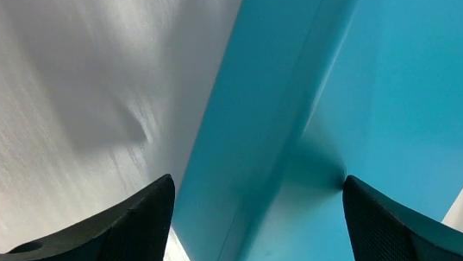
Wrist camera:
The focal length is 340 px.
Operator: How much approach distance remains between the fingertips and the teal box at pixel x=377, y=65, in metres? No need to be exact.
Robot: 0.02m.
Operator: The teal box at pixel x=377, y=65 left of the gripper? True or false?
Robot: False.
